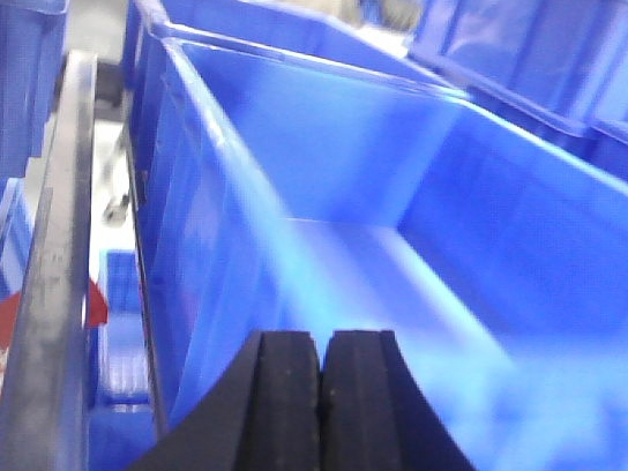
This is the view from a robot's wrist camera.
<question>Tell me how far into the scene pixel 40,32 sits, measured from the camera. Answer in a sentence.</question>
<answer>In camera coordinates, pixel 40,32 has a depth of 46.1 centimetres.</answer>
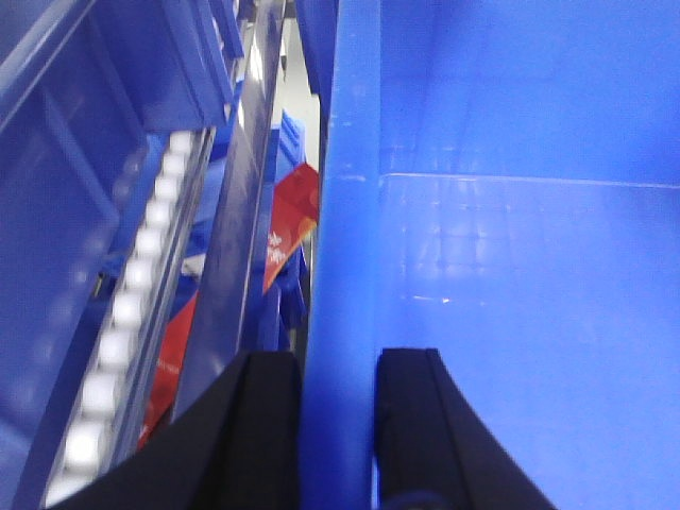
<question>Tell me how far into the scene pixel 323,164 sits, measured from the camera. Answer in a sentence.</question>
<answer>In camera coordinates, pixel 323,164 has a depth of 17.0 centimetres.</answer>
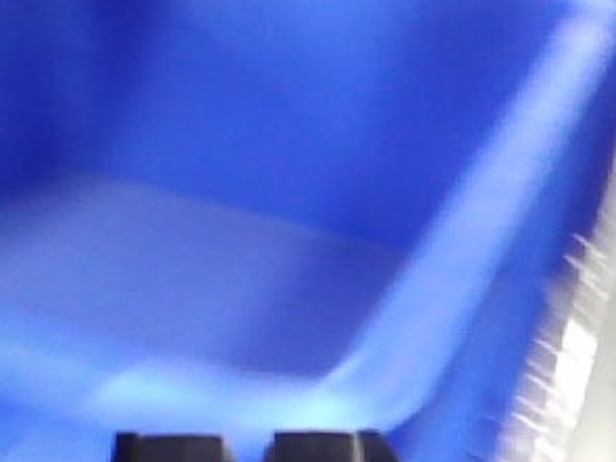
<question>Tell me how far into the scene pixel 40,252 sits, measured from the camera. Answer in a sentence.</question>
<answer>In camera coordinates, pixel 40,252 has a depth of 54.4 centimetres.</answer>
